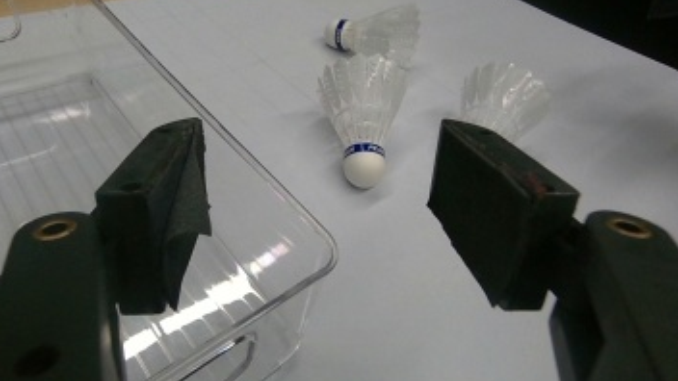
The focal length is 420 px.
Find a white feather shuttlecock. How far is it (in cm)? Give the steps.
Position in the image: (507, 97)
Opposite edges: (465, 82), (544, 116)
Apparent span = √((544 − 465)² + (116 − 82)²) = 86 px
True span ≈ 5.8 cm
Depth = focal length × true span / apparent span = 420 × 5.8 / 86 = 28.3 cm
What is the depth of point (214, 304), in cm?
19.5
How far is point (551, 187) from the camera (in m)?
0.077
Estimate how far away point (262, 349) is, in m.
0.150
